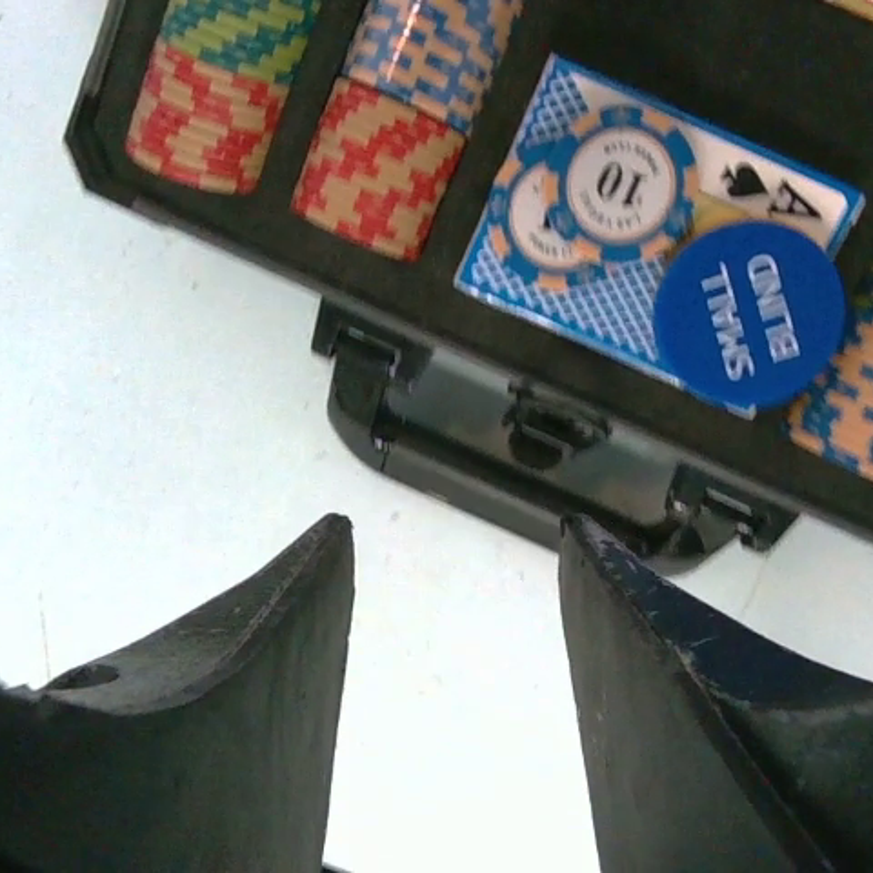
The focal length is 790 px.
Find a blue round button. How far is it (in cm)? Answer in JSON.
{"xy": [748, 301], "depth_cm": 20.3}
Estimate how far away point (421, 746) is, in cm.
31.8
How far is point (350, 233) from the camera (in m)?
0.21
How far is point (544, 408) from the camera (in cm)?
23.0
